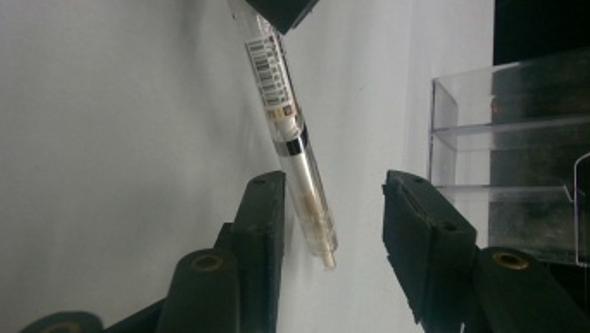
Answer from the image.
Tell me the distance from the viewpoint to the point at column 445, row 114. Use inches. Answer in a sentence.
Along the camera's viewing axis, the point at column 445, row 114 is 10.6 in out.

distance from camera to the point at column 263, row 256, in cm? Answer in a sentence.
The point at column 263, row 256 lies at roughly 7.1 cm from the camera.

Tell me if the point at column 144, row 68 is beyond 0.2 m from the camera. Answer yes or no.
no

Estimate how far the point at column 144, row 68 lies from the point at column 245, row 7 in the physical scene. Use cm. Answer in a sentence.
Measured in 3D, the distance from the point at column 245, row 7 to the point at column 144, row 68 is 3.5 cm.

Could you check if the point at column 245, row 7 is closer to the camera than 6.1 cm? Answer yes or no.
no

